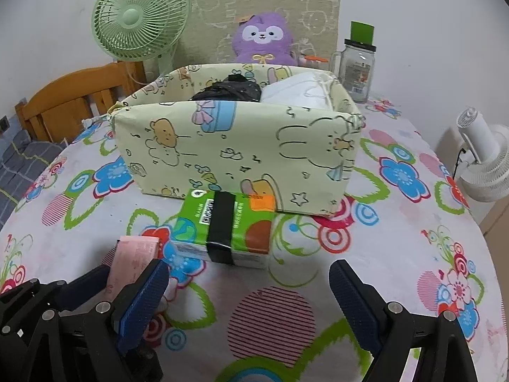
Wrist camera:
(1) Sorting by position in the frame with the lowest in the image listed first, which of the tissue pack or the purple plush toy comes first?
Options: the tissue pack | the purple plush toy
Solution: the tissue pack
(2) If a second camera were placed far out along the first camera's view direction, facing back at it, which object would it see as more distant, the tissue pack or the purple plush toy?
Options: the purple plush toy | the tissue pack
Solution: the tissue pack
